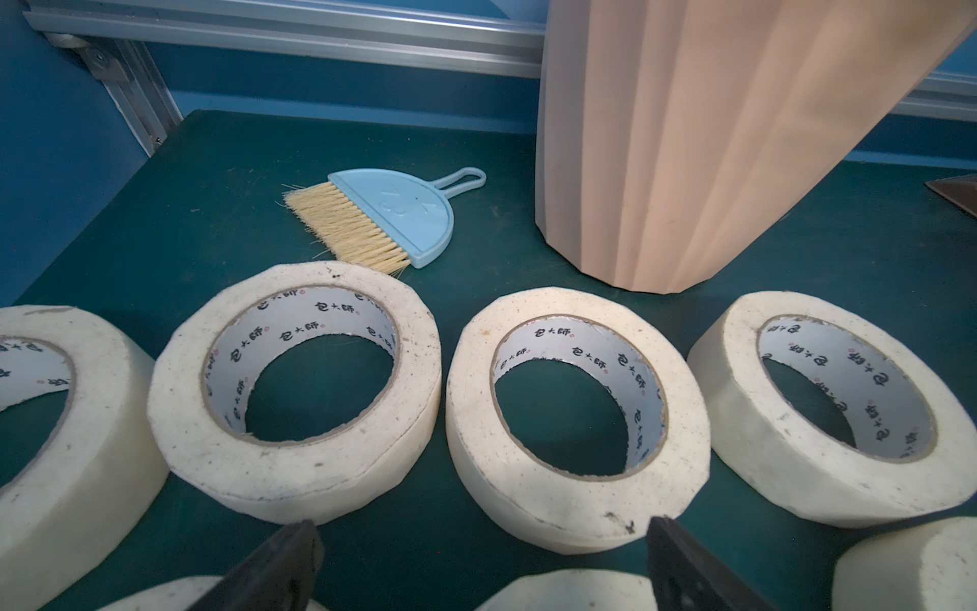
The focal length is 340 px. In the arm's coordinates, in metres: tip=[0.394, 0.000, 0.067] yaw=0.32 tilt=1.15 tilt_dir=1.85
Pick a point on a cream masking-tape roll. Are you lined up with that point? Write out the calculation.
Cream masking-tape roll: at (93, 469)
Where the gripper would land, going straight down: (472, 541)
Gap right in the image ≈ -0.130 m
Gap up in the image ≈ 0.014 m
Image right, in the arm's axes = (cos(yaw), sin(yaw)) = (cos(0.32), sin(0.32)) = (0.949, 0.315)
Image up, in the arm's axes = (-sin(yaw), cos(yaw)) = (-0.315, 0.949)
Move = gap right × image right + gap up × image up = -0.130 × (0.949, 0.315) + 0.014 × (-0.315, 0.949) = (-0.128, -0.028) m
Goal = tip + move = (0.394, 0.000) + (-0.128, -0.028) = (0.266, -0.028) m
Length of the move = √((-0.128)² + (-0.028)²) = 0.131 m
Lined up (within 0.02 m)? 0.131 ≥ 0.02, so no
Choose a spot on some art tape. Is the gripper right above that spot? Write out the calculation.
Art tape: at (883, 584)
Where the gripper would land, going straight down: (472, 541)
Gap right in the image ≈ 0.151 m
Gap up in the image ≈ -0.014 m
Image right, in the arm's axes = (cos(yaw), sin(yaw)) = (cos(0.32), sin(0.32)) = (0.949, 0.315)
Image up, in the arm's axes = (-sin(yaw), cos(yaw)) = (-0.315, 0.949)
Move = gap right × image right + gap up × image up = 0.151 × (0.949, 0.315) + (-0.014) × (-0.315, 0.949) = (0.148, 0.034) m
Goal = tip + move = (0.394, 0.000) + (0.148, 0.034) = (0.542, 0.034) m
Length of the move = √(0.148² + 0.034²) = 0.152 m
Lined up (within 0.02 m)? 0.152 ≥ 0.02, so no
